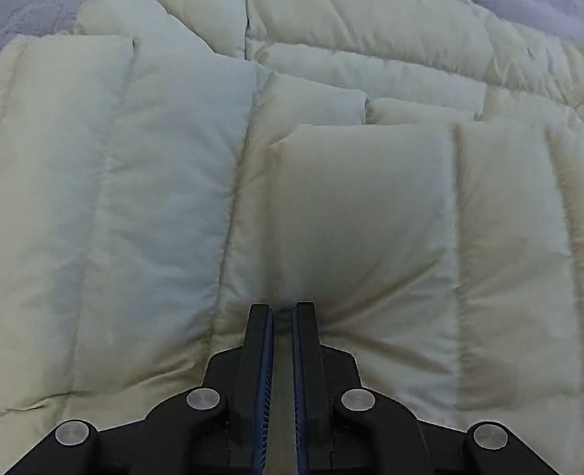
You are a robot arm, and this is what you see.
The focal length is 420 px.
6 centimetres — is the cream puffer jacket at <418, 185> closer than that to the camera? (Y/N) N.
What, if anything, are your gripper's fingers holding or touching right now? My fingertips are right at the padded cream fabric and may be touching it, but I can't tell whether they are gripping it.
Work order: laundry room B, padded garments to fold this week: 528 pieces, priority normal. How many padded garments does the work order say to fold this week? 528 pieces
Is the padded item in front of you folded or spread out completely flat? Folded, with overlapping layers
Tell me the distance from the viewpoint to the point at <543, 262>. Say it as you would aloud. Twelve centimetres.
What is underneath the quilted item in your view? The quilted item is lying on a purplish-grey surface, which shows at the top corners.
